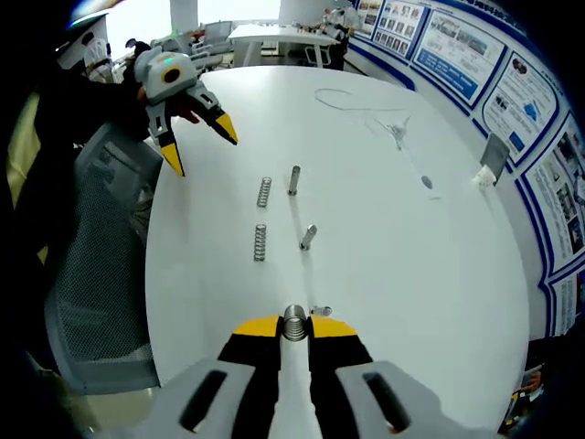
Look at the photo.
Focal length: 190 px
Could you figure out which of the point at (275, 205) and the held spring at (294, 323) is farther away? Reply in plain English.

Of the point at (275, 205) and the held spring at (294, 323), the camera is farther from the point at (275, 205).

Would you say the point at (280, 134) lies more than 60cm from where the camera is? Yes or no?

no

Report the depth value at the point at (154, 339). (in cm) Reply in plain English.

From where the picture was taken, the point at (154, 339) is about 18.4cm away.

From this vantage point, how far off is the point at (430, 336)? (in cm) Reply in plain English.

Looking through the camera, the point at (430, 336) is about 23.0cm away.

Estimate how far the held spring at (294, 323) lies from the point at (154, 339) in the physical scene. (in cm) Reply in plain English.

The real-world distance between the point at (154, 339) and the held spring at (294, 323) is approximately 23.8cm.

Please estimate how far the point at (398, 255) lies from the point at (430, 336). (in cm) Reply in plain English.

Going straight from the point at (398, 255) to the point at (430, 336) covers 16.3cm.

What's the depth of the point at (398, 255) in this frame? (in cm) Reply in plain English.

The point at (398, 255) appears at a camera distance of 28.9cm.

